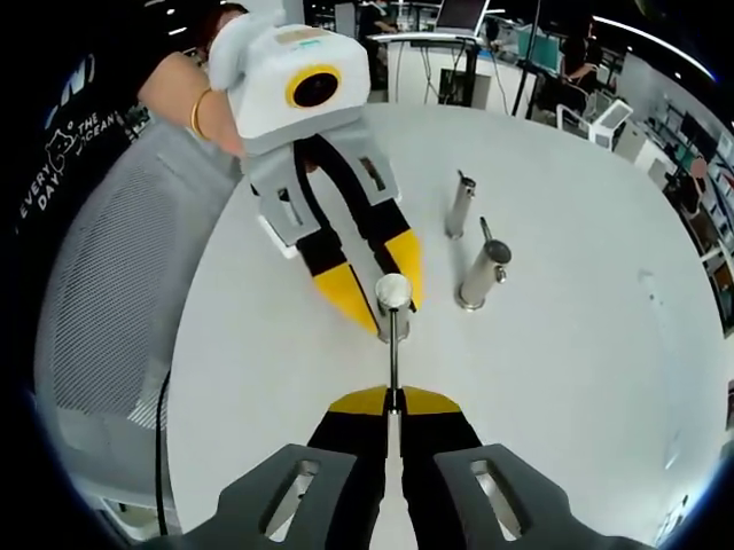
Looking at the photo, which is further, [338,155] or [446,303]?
[446,303]

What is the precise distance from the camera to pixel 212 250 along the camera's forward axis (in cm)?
22.6

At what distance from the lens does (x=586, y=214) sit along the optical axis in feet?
0.815

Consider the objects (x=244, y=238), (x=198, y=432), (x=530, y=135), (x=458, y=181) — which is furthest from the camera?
(x=530, y=135)

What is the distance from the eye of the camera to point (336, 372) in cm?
16.4

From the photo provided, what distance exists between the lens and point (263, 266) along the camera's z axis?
0.213 meters

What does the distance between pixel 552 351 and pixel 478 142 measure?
0.327 meters

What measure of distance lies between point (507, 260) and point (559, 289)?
11.5cm

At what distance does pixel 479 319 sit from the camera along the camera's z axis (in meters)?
0.182

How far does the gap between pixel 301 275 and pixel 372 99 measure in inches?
118.51

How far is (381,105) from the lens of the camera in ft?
1.356

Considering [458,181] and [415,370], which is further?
[458,181]

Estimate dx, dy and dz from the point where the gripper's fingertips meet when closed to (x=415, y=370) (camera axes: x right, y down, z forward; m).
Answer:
(0.020, 0.003, 0.039)

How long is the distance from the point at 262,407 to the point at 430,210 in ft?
0.784

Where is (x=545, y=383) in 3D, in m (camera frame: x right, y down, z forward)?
(0.131, 0.083, 0.150)

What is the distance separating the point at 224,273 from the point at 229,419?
142mm

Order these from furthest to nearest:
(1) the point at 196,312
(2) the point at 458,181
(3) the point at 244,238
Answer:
1. (2) the point at 458,181
2. (3) the point at 244,238
3. (1) the point at 196,312

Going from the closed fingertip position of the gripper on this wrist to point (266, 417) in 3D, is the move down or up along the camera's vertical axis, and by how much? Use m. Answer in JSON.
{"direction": "down", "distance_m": 0.040}

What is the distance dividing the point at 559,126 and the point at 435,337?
2.091 metres

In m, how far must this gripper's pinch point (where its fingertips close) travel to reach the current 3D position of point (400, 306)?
0.050

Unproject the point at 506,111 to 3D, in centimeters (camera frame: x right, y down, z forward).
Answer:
(102.4, -138.6, 145.3)

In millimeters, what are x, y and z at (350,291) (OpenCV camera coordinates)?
(-17, 6, 129)

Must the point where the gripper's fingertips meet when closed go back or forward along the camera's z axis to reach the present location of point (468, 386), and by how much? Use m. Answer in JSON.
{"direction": "forward", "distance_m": 0.030}

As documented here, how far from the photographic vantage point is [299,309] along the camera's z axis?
190 mm

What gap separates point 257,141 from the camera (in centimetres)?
10.1

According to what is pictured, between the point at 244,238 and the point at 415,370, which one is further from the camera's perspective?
the point at 244,238

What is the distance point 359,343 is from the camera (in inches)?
6.91
